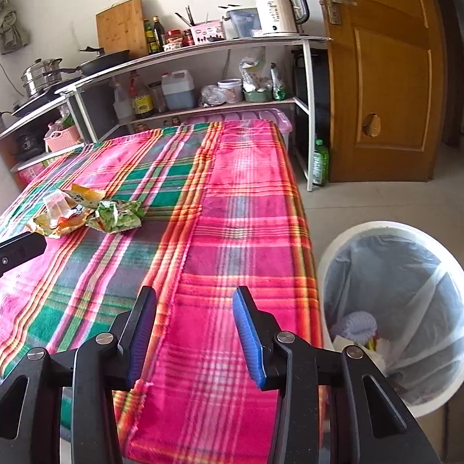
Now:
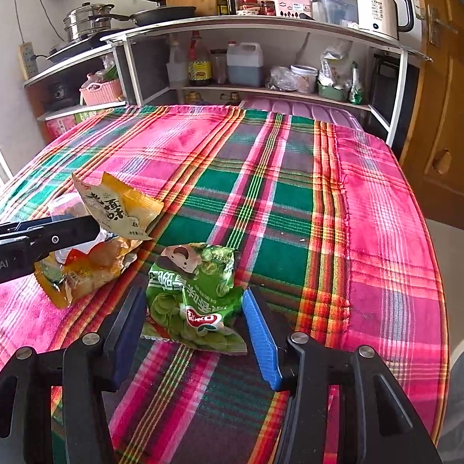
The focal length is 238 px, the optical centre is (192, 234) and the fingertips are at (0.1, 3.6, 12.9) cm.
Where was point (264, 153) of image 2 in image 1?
[168, 153]
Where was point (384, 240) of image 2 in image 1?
[236, 175]
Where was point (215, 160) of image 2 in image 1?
[138, 165]
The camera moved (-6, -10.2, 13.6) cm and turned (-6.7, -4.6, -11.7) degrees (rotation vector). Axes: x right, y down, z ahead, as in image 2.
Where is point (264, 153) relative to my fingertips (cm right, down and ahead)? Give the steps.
Same point in image 1: (168, 153)
Lens distortion: too large to triangulate
Estimated depth ≈ 25.4 cm
Right of the camera ≈ 8.3 cm
Down from the camera ≈ -9.4 cm
From the fingertips = (right, down, depth) − fingertips = (8.3, -9.4, 25.4) − (0.1, 3.6, 12.9) = (8.2, -13.0, 12.5) cm
Is that point where the fingertips would close? no
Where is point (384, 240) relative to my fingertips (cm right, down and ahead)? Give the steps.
Same point in image 1: (236, 175)
Lens distortion: too large to triangulate
Estimated depth ≈ 15.0 cm
Right of the camera ≈ 16.0 cm
Down from the camera ≈ 0.5 cm
From the fingertips = (right, down, depth) − fingertips = (16.0, 0.5, 15.0) − (0.1, 3.6, 12.9) = (15.9, -3.1, 2.1) cm
Is that point where the fingertips would close? no
